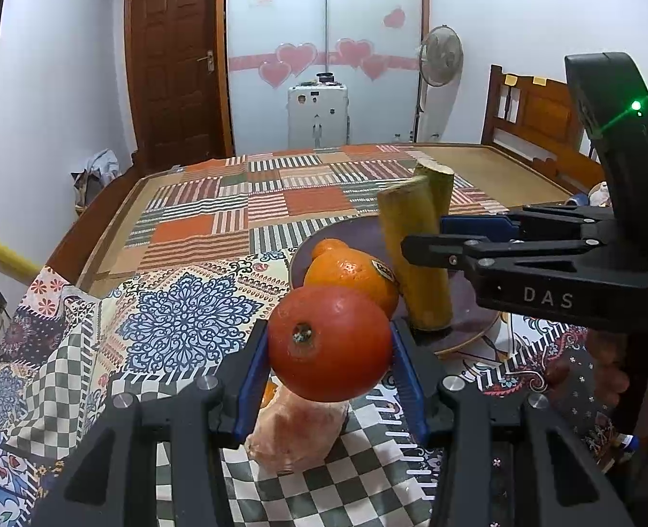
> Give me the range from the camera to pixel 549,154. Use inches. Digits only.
42.2
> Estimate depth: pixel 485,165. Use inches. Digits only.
46.5
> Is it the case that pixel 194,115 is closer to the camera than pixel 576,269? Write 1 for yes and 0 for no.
0
